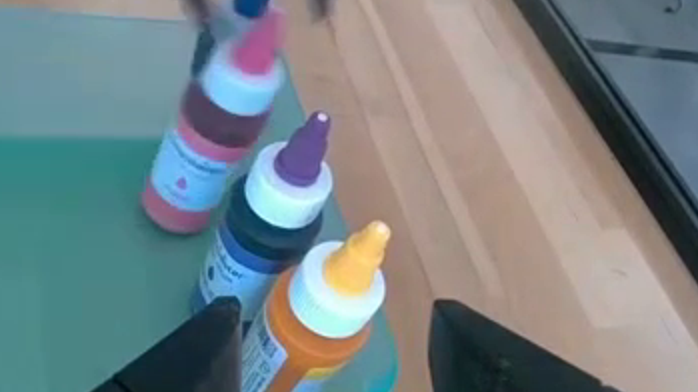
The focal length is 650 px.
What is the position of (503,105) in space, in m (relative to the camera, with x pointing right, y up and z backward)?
(0.105, 0.063, -0.474)

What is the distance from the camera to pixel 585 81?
514 millimetres

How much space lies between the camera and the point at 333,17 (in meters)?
0.463

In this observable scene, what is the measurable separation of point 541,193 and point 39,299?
0.305 meters

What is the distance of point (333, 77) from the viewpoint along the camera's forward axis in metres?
0.420

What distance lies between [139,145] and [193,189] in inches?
2.68

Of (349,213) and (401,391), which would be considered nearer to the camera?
(401,391)

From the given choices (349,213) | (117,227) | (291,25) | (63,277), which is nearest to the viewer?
(63,277)

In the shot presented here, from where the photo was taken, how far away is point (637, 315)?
38.9 centimetres

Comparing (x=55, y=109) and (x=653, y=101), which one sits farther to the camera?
(x=653, y=101)

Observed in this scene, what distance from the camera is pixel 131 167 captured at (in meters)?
0.313

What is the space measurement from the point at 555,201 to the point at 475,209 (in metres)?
0.065

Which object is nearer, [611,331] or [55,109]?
[55,109]

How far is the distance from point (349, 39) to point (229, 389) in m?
0.390

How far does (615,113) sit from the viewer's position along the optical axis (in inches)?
19.34

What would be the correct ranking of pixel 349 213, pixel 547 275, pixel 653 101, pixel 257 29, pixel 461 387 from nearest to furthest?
pixel 461 387 < pixel 257 29 < pixel 349 213 < pixel 547 275 < pixel 653 101

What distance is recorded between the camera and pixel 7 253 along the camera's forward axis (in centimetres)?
25.9

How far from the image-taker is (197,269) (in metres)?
0.292

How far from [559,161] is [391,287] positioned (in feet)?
0.612

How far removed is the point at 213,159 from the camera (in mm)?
260

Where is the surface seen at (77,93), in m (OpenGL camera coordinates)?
(-0.128, 0.049, -0.296)

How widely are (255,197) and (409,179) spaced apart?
181 millimetres

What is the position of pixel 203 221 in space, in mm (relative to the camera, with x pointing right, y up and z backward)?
(-67, -11, -293)
